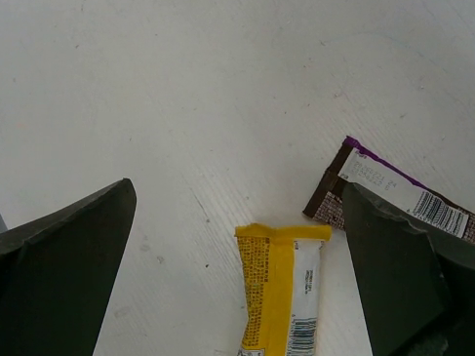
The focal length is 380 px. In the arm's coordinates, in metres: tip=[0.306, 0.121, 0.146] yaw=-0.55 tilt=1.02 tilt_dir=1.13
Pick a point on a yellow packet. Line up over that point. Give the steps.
Yellow packet: at (280, 257)
Where the gripper would land: (277, 194)
Gap right in the image: about 0.005 m
Gap up in the image: about -0.042 m
Image right, in the arm's axes = (cos(yaw), sin(yaw)) = (cos(-0.55), sin(-0.55)) = (0.853, -0.523)
Image up, in the arm's axes = (-sin(yaw), cos(yaw)) = (0.523, 0.853)
Move = gap right * image right + gap up * image up = 0.005 * (0.853, -0.523) + (-0.042) * (0.523, 0.853) = (-0.018, -0.038) m
New position = tip + move = (0.306, 0.121) + (-0.018, -0.038) = (0.288, 0.083) m
Distance to move = sqrt((-0.018)^2 + (-0.038)^2) = 0.042 m
Lined up before moving (within 0.02 m)? 0.042 >= 0.02, so no
